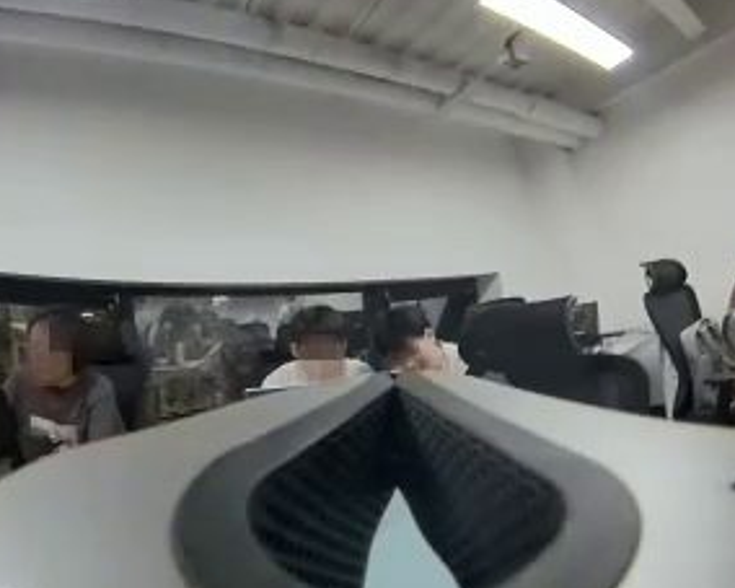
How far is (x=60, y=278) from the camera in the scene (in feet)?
5.373

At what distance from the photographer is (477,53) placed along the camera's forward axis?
2.351m

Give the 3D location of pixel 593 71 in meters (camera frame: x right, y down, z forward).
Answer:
(1.855, -1.673, 2.517)

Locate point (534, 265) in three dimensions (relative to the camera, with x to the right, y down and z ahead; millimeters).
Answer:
(1401, -197, 3178)

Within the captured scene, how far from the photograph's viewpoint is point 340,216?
237.4cm

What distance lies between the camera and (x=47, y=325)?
108.0cm

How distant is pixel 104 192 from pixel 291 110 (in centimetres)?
121.2

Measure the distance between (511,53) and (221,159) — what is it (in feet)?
5.691

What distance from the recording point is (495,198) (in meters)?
3.033

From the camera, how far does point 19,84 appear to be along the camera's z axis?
1.441 meters

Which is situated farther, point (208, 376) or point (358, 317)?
point (358, 317)

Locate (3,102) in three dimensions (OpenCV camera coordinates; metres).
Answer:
(-1.922, -0.864, 1.408)

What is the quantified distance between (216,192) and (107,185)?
58.1 centimetres

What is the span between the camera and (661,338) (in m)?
1.491

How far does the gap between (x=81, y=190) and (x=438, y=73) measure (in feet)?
6.688

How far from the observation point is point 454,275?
2777mm

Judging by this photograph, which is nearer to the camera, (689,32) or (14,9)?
(14,9)

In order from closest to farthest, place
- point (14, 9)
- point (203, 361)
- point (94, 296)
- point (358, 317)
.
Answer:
1. point (14, 9)
2. point (94, 296)
3. point (203, 361)
4. point (358, 317)

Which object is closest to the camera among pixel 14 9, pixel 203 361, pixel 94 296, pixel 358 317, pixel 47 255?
pixel 14 9

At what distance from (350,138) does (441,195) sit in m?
0.803

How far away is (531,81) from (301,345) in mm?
2824

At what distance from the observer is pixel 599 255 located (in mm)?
2843
